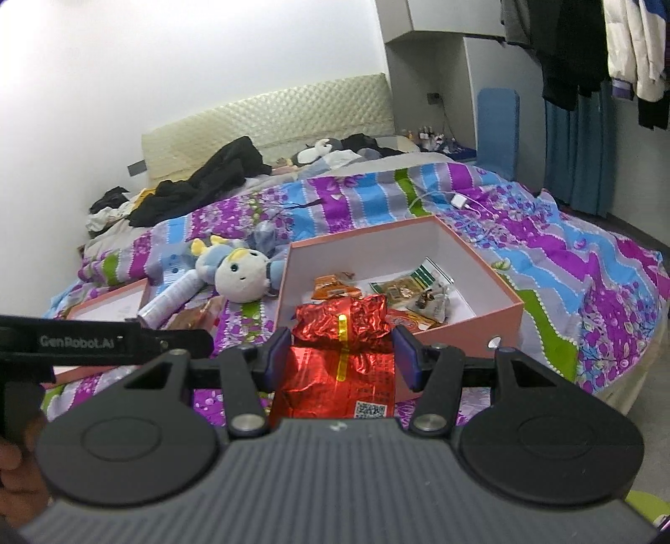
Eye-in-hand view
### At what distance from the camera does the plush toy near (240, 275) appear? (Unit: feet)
2.0 feet

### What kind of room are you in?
It looks like a bedroom, with a large bed and clothes hanging nearby.

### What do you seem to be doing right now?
Moving a shiny packet into or out of a box.

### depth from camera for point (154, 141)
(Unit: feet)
6.1 feet

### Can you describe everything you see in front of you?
A black gripper is holding a shiny red packet in front of an open pink box with several snack-like packets inside. The box is on a bed with a colorful purple, blue and green floral cover, along with a pale plush toy, a box lid and some dark clothes. Behind it are a padded cream headboard, a white wall and hanging clothes at the upper right.

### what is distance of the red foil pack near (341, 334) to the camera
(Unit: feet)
0.5 feet

